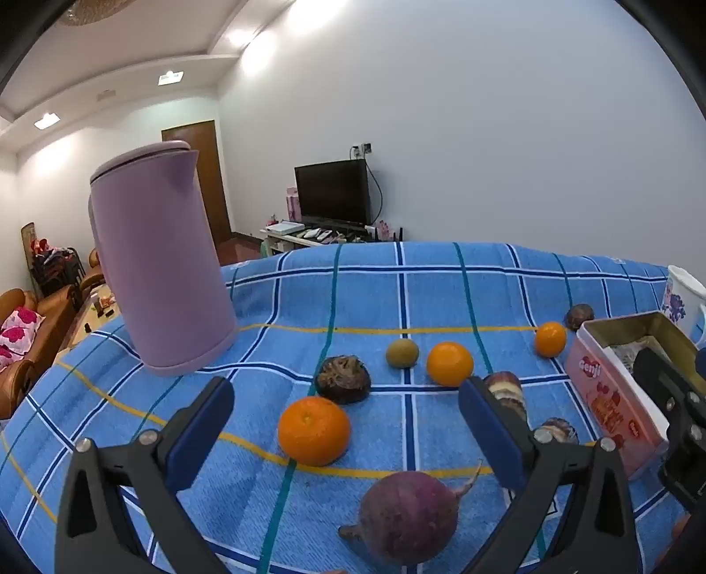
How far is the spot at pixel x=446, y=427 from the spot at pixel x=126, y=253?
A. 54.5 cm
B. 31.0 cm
B
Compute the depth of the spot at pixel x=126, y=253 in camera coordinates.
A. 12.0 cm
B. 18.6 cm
B
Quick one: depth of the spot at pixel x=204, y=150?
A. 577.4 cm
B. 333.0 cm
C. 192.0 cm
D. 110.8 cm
B
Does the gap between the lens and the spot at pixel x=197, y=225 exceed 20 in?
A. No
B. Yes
A
